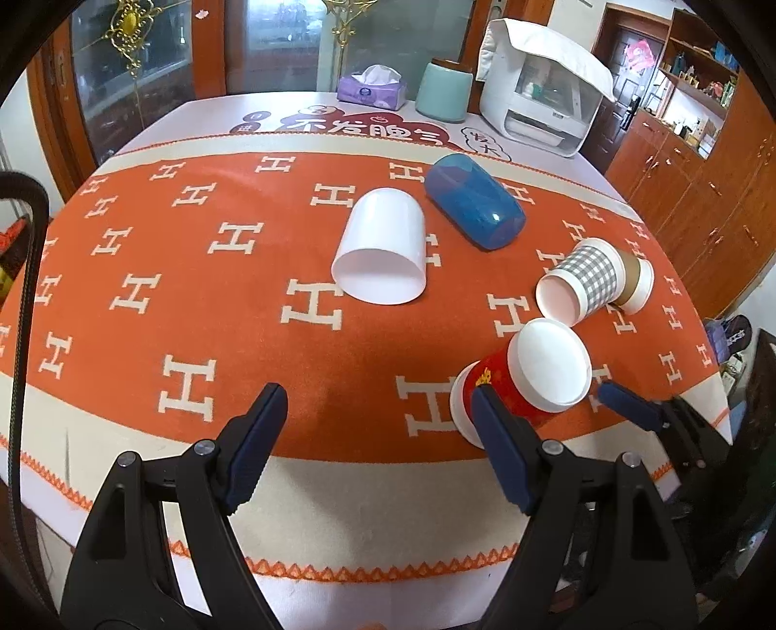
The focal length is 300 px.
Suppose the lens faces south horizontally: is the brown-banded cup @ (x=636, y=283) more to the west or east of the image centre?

west

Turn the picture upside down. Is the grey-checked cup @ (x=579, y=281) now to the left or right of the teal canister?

left

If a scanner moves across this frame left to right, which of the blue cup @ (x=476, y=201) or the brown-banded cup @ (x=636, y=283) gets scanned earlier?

the blue cup

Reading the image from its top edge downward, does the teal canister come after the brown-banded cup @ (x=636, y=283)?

no

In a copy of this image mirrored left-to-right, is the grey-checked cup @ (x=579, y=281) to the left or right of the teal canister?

left

